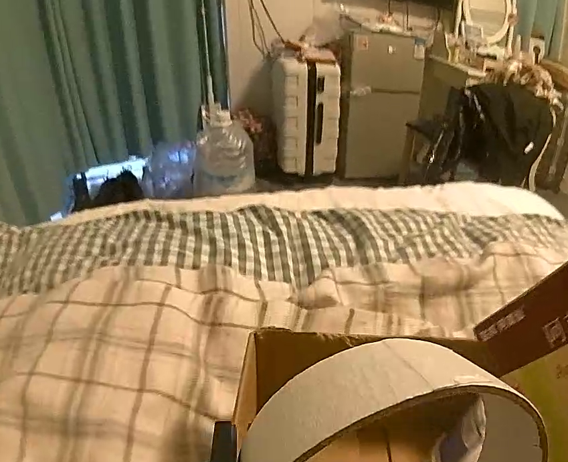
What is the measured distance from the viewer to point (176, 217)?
53.3cm

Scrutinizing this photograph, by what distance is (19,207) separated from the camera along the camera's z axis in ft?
4.518

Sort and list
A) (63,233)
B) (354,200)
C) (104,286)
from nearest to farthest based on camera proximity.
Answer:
(104,286) < (63,233) < (354,200)

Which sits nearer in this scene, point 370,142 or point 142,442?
point 142,442

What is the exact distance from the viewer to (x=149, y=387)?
30.3 cm

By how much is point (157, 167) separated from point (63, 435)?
1741 millimetres

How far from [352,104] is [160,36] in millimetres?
1046

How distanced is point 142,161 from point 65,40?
2.751 feet

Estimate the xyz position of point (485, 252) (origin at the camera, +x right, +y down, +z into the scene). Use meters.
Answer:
(0.247, 0.014, 0.464)

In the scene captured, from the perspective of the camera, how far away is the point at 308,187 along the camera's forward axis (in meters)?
2.059

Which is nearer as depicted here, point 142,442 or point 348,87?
point 142,442

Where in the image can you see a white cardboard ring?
(393,406)

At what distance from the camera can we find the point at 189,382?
1.066 feet

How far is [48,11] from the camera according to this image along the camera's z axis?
1.658 m

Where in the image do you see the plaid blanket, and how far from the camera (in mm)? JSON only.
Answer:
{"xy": [92, 378], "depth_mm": 296}

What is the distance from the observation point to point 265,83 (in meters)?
2.199

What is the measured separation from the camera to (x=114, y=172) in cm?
206.5

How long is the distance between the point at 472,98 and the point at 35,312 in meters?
1.450

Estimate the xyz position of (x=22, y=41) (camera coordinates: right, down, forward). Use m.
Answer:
(-1.115, -0.949, 1.464)
